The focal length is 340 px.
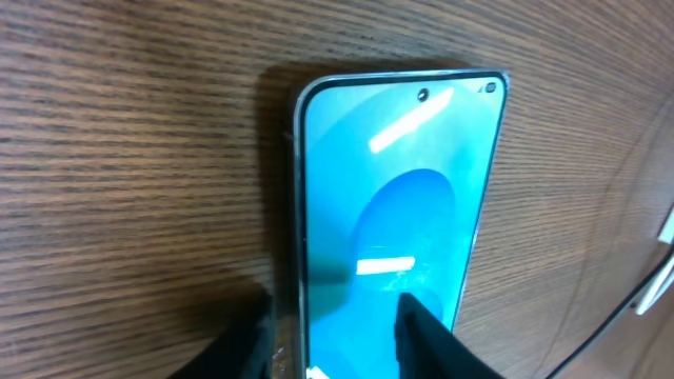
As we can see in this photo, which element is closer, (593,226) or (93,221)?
(93,221)

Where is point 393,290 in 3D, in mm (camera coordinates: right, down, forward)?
(18, 32, 110)

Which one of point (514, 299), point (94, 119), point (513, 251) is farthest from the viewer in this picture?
point (514, 299)

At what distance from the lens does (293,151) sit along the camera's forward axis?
0.240 feet

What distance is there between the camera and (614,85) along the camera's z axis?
163mm

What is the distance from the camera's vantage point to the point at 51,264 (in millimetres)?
66

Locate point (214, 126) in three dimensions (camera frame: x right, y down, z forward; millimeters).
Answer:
(-26, -13, 72)

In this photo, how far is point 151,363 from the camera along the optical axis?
8.5 cm

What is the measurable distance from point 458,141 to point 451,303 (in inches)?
2.68

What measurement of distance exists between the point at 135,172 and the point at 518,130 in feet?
0.429

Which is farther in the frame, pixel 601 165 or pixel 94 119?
pixel 601 165

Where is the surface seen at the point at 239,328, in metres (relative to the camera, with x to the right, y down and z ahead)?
(-0.020, 0.029, 0.071)

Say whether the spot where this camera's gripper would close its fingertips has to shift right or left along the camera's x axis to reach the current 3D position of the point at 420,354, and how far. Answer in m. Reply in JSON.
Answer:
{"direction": "right", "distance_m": 0.018}

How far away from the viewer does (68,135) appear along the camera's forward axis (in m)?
0.060

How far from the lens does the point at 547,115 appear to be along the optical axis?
0.459 ft

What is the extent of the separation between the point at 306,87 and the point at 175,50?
0.026 meters

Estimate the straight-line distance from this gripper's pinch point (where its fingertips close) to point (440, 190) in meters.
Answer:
0.047

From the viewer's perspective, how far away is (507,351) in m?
0.222

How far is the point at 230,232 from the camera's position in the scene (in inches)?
3.28

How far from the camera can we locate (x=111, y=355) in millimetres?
79

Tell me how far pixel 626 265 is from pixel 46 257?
40.0cm

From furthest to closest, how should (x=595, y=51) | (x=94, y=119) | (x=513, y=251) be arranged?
(x=513, y=251), (x=595, y=51), (x=94, y=119)

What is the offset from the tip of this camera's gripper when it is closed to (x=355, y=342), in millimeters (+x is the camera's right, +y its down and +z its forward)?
(7, 15, 14)

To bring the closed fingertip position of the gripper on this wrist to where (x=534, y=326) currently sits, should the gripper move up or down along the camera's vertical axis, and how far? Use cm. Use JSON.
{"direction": "down", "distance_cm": 6.1}

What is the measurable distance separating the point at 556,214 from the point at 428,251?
0.371 ft

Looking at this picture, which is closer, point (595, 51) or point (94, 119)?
point (94, 119)
